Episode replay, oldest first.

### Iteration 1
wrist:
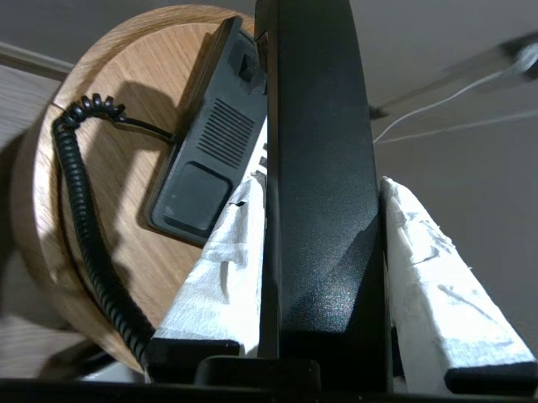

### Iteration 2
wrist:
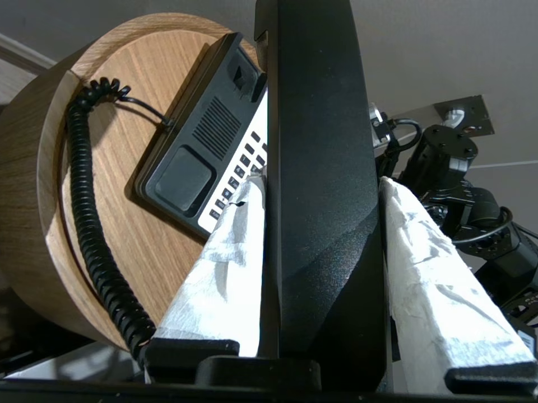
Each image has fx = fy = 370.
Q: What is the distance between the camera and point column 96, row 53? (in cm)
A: The range from the camera to point column 96, row 53 is 34.7cm.
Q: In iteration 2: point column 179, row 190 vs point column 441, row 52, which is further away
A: Measured from the camera, the farther of point column 179, row 190 and point column 441, row 52 is point column 441, row 52.
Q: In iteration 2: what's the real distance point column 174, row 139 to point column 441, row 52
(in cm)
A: In the real scene, point column 174, row 139 and point column 441, row 52 are separated by 46.6cm, point to point.
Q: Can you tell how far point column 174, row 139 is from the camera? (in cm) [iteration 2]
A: The estimated depth of point column 174, row 139 from the camera is 36.4cm.
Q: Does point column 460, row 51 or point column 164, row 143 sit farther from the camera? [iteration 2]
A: Between point column 460, row 51 and point column 164, row 143, the greater distance from the camera belongs to point column 460, row 51.
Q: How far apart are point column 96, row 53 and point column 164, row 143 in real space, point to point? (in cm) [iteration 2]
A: distance from point column 96, row 53 to point column 164, row 143 is roughly 10.0cm
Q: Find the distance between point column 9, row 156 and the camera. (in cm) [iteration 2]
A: The scene depth at point column 9, row 156 is 34.1cm.
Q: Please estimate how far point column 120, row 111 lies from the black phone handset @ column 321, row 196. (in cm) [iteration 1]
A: Measured in 3D, the distance from point column 120, row 111 to the black phone handset @ column 321, row 196 is 28.2cm.
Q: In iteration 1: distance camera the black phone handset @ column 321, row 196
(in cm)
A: Seen from the camera, the black phone handset @ column 321, row 196 lies at a depth of 10.6cm.
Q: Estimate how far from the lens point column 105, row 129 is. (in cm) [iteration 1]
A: The camera is separated from point column 105, row 129 by 32.7cm.
